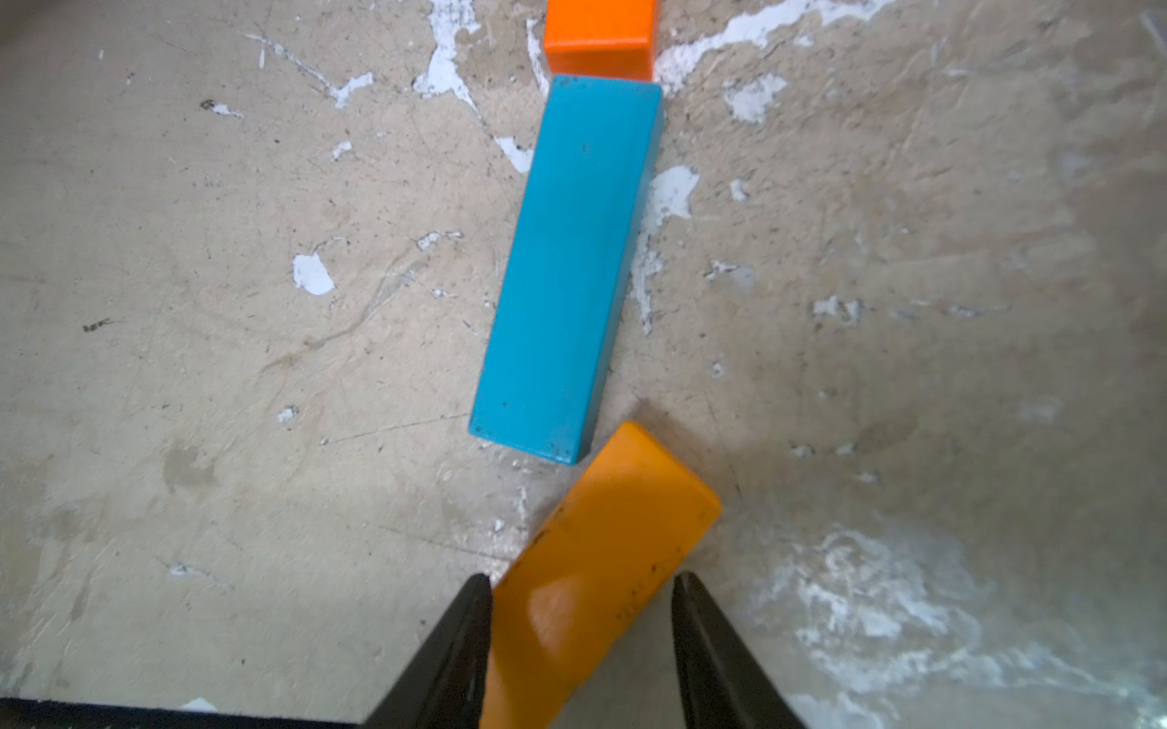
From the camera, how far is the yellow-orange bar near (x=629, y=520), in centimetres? About 9.4cm.
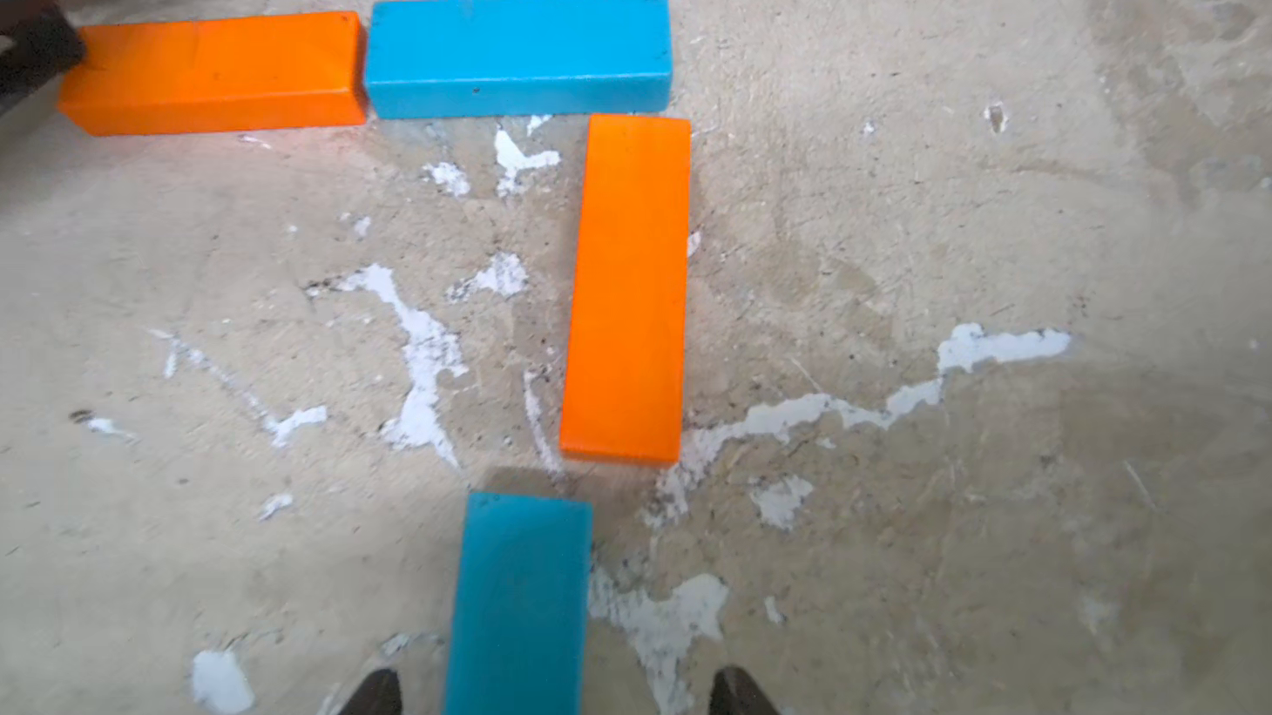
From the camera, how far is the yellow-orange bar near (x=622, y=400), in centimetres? About 14.2cm.
